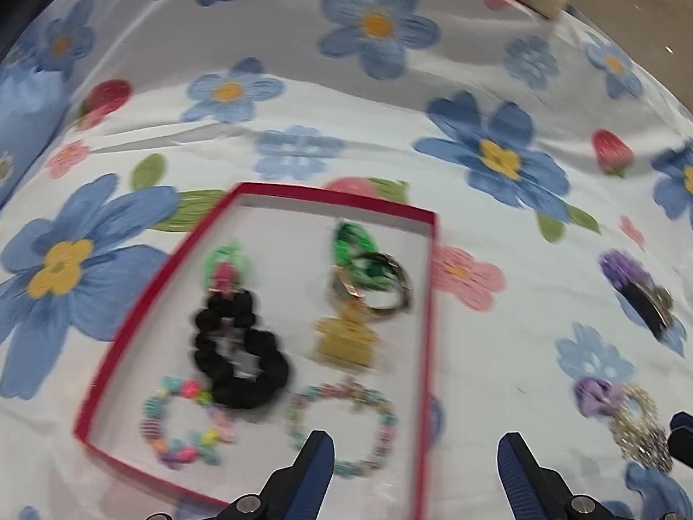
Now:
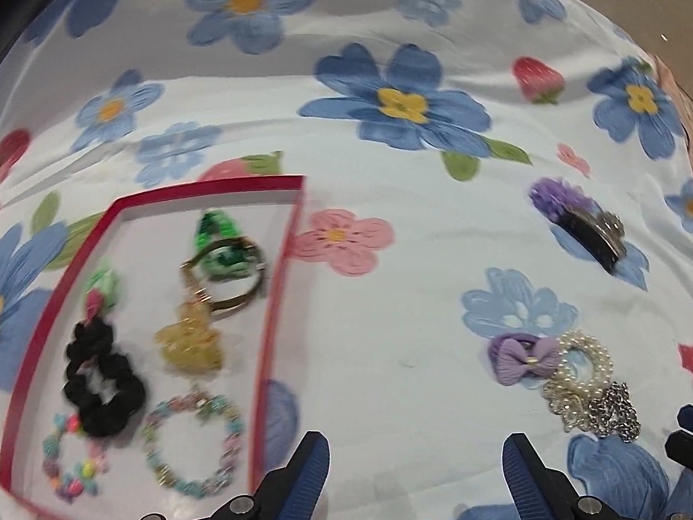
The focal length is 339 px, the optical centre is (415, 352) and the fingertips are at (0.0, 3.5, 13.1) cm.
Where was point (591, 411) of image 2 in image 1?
[641, 446]
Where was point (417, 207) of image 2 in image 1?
[520, 260]
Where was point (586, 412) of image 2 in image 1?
[637, 446]
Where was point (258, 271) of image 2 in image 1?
[403, 289]
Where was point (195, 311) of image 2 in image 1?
[358, 312]
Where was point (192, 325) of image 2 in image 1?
[354, 323]
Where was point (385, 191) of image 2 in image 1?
[495, 240]
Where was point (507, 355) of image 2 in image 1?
[589, 393]
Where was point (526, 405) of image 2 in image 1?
[598, 435]
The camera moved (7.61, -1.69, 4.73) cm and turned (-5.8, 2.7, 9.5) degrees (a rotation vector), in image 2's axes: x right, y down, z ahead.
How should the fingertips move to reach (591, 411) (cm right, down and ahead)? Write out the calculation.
In image 1: (641, 446)
Lens distortion: too large to triangulate
Depth by eye ≈ 21.8 cm
Right of the camera ≈ 12.7 cm
Down from the camera ≈ 4.2 cm
From the fingertips = (right, down, depth) - fingertips = (12.7, 4.2, 21.8) - (0.0, 3.5, 13.1) = (12.7, 0.7, 8.7) cm
Between the fingers? no
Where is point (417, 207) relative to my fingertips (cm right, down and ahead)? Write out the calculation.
In image 1: (520, 260)
Lens distortion: too large to triangulate
Depth by eye ≈ 29.3 cm
Right of the camera ≈ 0.1 cm
Down from the camera ≈ -13.4 cm
From the fingertips = (right, down, depth) - fingertips = (0.1, -13.4, 29.3) - (0.0, 3.5, 13.1) = (0.1, -16.9, 16.2) cm
Between the fingers? no
